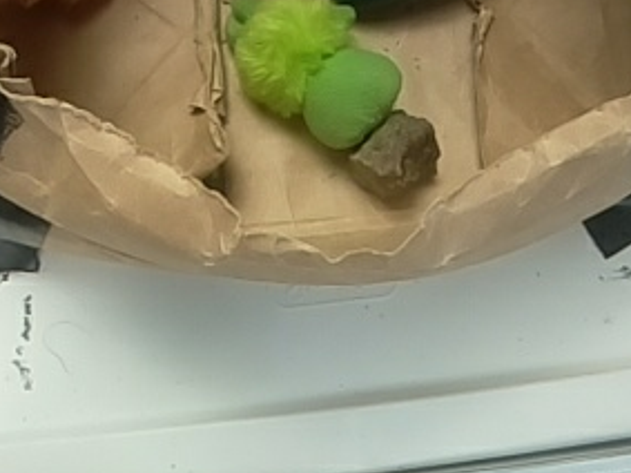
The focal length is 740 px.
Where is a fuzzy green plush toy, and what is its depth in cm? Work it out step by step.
Location: (304, 68)
Edges: (276, 113), (340, 6)
Size in the image = sqrt((340 - 276)^2 + (113 - 6)^2) = 125 px
Actual size ≈ 4.3 cm
Depth = focal length * actual size / size in the image = 740 * 4.3 / 125 = 25.5 cm
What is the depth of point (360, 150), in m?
0.26
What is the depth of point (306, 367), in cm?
27.6
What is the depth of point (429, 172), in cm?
27.3
